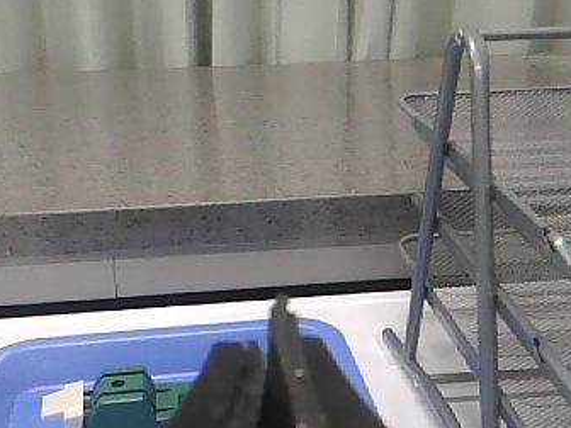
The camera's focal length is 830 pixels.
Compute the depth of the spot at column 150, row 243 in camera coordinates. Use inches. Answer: 28.3
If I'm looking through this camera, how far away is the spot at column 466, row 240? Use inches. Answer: 20.8
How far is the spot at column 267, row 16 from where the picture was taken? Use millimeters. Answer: 1282
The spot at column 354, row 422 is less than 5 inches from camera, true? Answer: Yes
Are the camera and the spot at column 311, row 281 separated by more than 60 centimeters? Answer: Yes
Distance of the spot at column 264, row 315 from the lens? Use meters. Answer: 0.719
